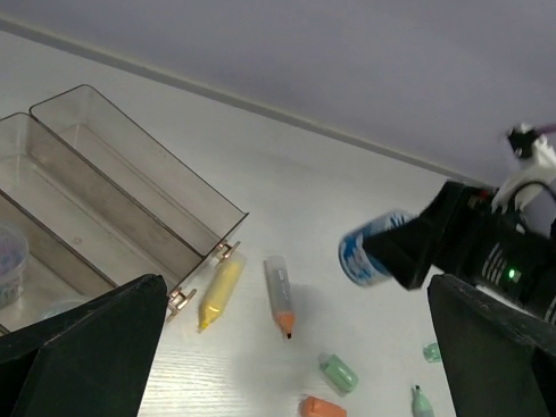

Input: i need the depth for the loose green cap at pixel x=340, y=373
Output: about 48.2 cm
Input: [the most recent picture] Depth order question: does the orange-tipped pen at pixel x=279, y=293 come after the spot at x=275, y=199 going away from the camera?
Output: no
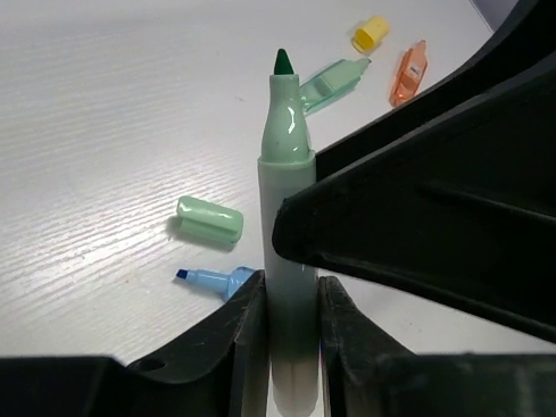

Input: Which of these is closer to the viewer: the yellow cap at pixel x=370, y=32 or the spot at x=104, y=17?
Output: the spot at x=104, y=17
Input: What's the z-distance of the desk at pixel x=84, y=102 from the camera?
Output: about 29.8 cm
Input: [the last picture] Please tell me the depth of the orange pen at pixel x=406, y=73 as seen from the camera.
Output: about 44.4 cm
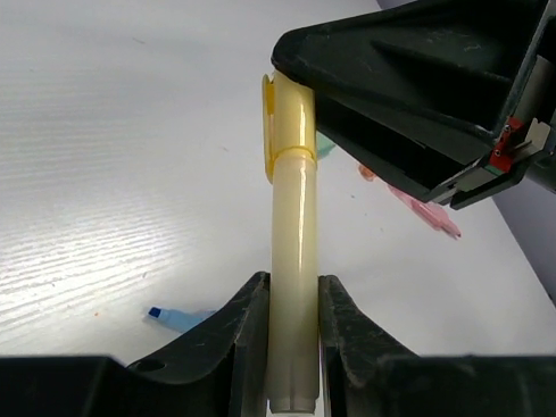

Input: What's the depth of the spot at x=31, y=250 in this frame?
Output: about 24.7 cm
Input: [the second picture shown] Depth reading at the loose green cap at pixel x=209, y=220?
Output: about 28.5 cm
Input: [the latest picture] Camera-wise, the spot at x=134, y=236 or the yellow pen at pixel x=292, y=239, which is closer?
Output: the yellow pen at pixel x=292, y=239
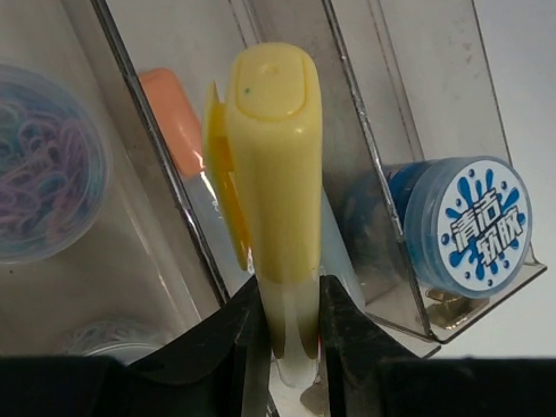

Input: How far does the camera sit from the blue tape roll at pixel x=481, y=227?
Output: about 18.5 cm
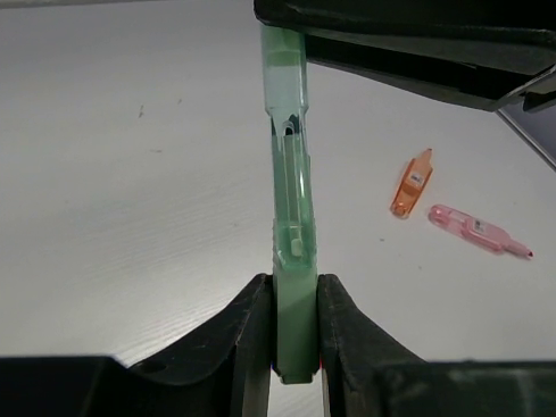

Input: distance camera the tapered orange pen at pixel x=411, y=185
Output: about 45.6 cm
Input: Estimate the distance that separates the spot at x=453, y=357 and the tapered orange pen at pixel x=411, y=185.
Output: about 17.9 cm
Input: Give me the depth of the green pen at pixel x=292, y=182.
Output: about 12.5 cm
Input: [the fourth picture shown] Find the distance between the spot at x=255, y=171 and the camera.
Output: about 7.4 cm
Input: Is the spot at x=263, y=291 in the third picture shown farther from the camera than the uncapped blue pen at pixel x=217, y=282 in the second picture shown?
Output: no
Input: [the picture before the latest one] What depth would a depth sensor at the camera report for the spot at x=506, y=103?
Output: about 29.5 cm
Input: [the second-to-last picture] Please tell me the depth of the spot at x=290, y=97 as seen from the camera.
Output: about 7.0 cm
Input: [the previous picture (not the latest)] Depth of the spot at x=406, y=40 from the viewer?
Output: about 25.6 cm
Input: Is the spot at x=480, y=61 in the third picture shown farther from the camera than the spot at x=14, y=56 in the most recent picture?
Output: no
